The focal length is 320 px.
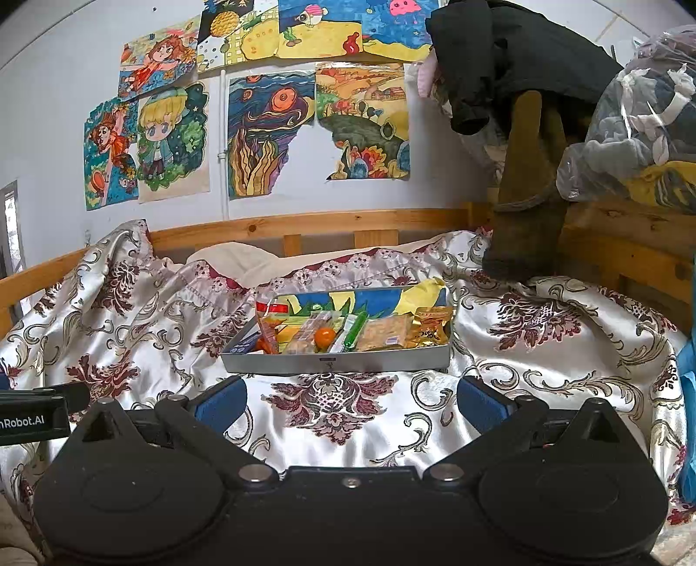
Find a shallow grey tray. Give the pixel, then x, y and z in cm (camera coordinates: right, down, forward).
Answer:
(335,362), at (-2.3, 8.4, 44.2)

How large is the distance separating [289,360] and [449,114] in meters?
0.704

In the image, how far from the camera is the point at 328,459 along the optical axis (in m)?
0.306

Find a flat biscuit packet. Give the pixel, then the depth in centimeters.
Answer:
[387, 333], 47.4 centimeters

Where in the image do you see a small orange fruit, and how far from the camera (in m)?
(325, 336), 0.499 m

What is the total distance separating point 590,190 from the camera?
1.087 feet

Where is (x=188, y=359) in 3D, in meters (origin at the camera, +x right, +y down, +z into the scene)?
(-0.293, 0.106, 0.524)

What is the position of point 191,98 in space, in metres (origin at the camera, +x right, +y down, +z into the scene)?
(-0.484, -0.607, 0.753)

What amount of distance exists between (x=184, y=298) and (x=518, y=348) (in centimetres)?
67.4

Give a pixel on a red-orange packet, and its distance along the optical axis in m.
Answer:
(268,327), 0.506 m

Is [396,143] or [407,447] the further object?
[396,143]

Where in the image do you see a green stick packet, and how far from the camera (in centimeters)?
[356, 331], 50.9 centimeters

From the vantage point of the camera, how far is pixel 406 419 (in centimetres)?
35.5

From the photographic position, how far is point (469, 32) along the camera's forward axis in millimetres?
437

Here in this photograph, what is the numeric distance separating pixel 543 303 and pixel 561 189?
0.197 meters

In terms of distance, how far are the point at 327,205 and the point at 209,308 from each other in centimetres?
43.3

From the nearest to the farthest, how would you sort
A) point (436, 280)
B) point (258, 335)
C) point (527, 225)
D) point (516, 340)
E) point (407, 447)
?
1. point (407, 447)
2. point (516, 340)
3. point (527, 225)
4. point (258, 335)
5. point (436, 280)

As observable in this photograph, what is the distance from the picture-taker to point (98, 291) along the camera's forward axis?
0.517 metres

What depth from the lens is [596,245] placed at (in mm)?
440

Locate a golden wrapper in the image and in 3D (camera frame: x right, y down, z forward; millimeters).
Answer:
(431, 327), at (116, 39, 469)

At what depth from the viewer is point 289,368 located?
46.1cm

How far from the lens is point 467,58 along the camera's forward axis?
451 millimetres

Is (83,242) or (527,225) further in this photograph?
(83,242)
